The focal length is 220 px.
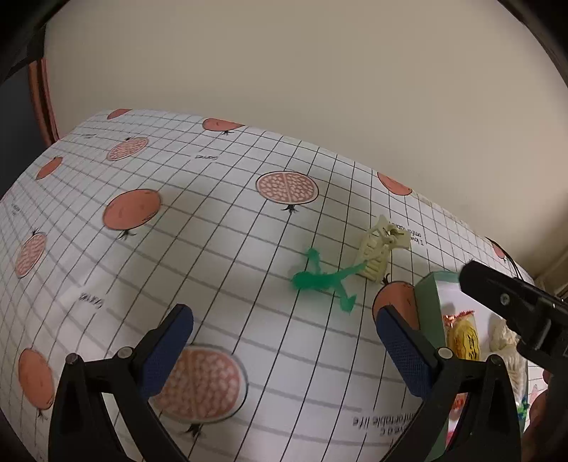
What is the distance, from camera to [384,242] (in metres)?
0.167

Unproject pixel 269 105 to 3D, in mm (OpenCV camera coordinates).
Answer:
(-22, -238, 318)

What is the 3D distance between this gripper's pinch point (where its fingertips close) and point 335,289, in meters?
0.053

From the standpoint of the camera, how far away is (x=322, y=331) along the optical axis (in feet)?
0.506

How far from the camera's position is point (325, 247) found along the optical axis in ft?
0.658

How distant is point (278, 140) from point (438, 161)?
279 mm

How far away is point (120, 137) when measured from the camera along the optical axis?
0.262 metres

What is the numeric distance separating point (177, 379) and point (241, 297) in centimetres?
7.9

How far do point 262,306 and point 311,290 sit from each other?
0.042m

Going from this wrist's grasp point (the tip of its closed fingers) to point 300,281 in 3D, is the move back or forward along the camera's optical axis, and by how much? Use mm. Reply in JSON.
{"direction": "forward", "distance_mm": 36}

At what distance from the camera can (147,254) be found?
162mm

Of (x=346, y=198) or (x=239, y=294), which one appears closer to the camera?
(x=239, y=294)

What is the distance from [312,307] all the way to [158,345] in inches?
4.75

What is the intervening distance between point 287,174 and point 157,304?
19.9 cm

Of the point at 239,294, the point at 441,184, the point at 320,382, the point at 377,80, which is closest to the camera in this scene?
the point at 320,382

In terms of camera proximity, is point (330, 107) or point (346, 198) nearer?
point (346, 198)

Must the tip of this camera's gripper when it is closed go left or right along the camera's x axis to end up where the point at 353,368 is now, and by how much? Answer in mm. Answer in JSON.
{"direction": "right", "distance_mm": 54}

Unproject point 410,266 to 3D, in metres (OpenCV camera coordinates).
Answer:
(0.139, 0.023, 0.208)

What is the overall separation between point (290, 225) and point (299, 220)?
0.46 inches

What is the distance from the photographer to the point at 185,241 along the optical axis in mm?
177

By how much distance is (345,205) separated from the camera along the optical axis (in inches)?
9.50

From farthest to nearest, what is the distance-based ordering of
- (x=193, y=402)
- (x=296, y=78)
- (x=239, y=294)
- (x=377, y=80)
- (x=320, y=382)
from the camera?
(x=296, y=78)
(x=377, y=80)
(x=239, y=294)
(x=320, y=382)
(x=193, y=402)

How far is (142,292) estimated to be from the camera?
5.63 inches

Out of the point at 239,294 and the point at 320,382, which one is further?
the point at 239,294

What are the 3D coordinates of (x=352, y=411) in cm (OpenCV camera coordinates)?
(5.1, 12.2, 11.9)

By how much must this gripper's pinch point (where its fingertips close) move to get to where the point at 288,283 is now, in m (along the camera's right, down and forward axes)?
(0.005, -0.004, 0.043)

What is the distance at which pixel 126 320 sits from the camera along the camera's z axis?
127 mm
